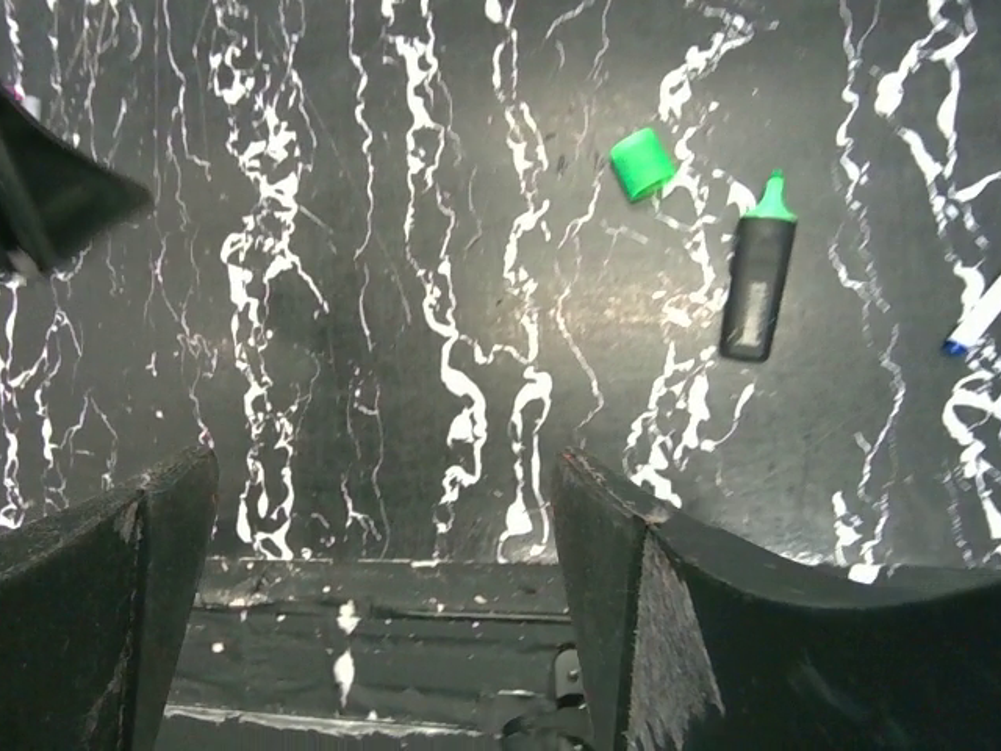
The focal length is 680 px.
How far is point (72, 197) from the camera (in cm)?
31.8
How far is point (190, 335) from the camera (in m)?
0.46
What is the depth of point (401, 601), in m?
0.41
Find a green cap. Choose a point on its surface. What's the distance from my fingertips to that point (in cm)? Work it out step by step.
Where the fingertips would meet: pixel (379, 463), depth ~ 14.9 cm
Green cap: pixel (642, 163), depth ~ 37.0 cm
Forward = object depth - fingertip depth = 37.0 - 14.9 = 22.1 cm
Right of the fingertips ~ 13.2 cm
Down from the fingertips ~ -13.8 cm
Total distance = sqrt(forward**2 + right**2 + down**2) = sqrt(22.1**2 + 13.2**2 + (-13.8)**2) = 29.2 cm
